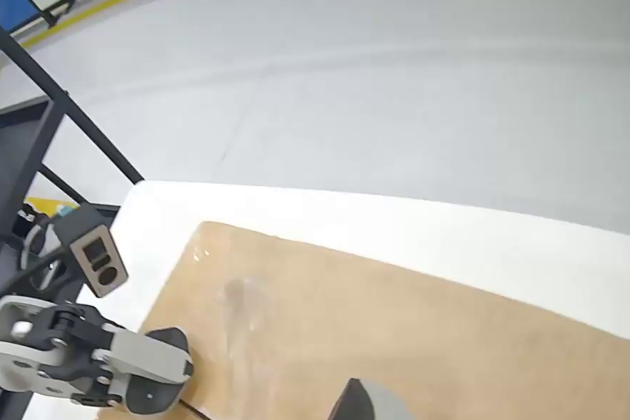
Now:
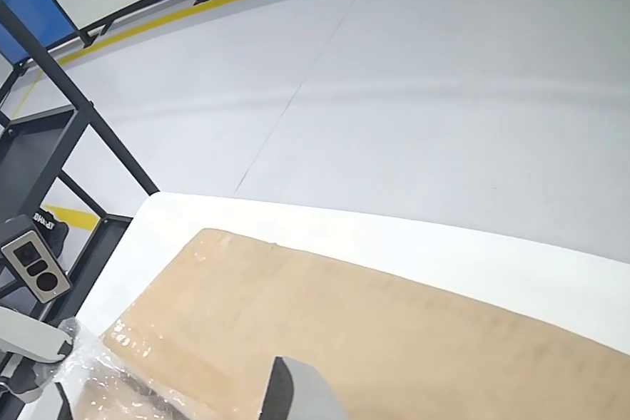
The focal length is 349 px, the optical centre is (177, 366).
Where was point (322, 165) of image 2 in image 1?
[304, 138]
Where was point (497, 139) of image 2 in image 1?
[477, 103]
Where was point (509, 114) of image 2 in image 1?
[488, 77]
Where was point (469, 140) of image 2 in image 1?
[449, 106]
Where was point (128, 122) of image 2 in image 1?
[101, 105]
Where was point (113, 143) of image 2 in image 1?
[93, 132]
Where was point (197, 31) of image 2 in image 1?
[166, 5]
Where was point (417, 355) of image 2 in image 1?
[425, 345]
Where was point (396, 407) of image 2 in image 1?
[408, 396]
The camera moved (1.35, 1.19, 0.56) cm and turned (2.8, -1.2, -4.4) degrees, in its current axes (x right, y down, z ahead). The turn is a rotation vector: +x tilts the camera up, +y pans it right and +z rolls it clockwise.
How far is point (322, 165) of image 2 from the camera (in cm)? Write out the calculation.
Match in image 1: (304, 138)
Lens distortion: too large to triangulate
Depth by eye ≈ 114.4 cm
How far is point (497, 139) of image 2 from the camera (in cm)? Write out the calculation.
Match in image 1: (477, 103)
Lens distortion: too large to triangulate
Depth by eye ≈ 85.8 cm
